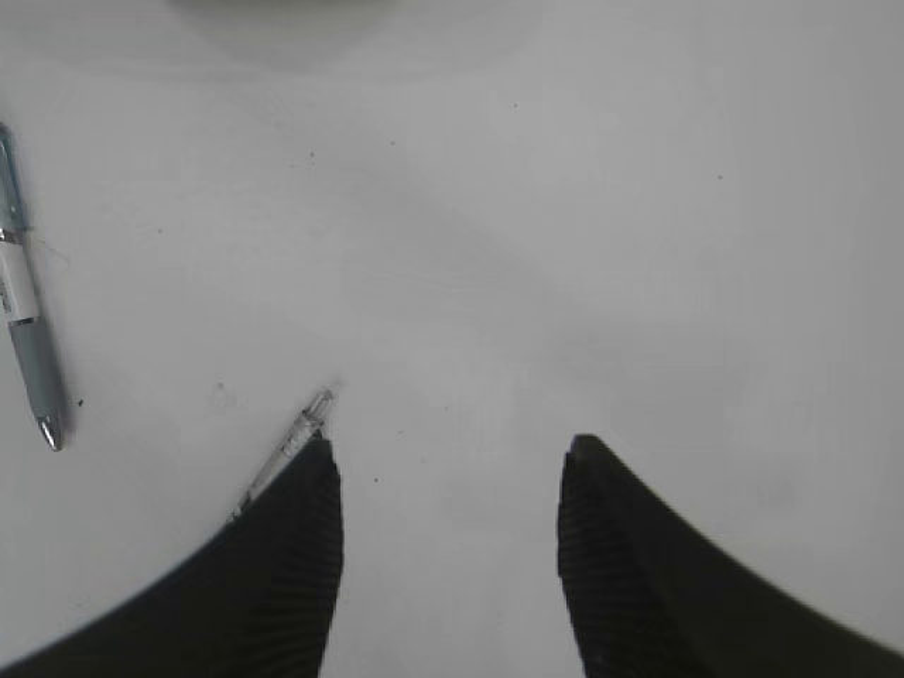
> Suppose the grey pen at (308,423) gets packed so it sits right over the blue-grey pen at (30,332). In the photo, does the grey pen at (308,423) move right or left? Return JSON.
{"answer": "left"}
> Would telling the robot to swing its gripper rightward in the camera frame send it toward it or away from it, with respect to the grey pen at (308,423)? Return JSON.
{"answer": "away from it"}
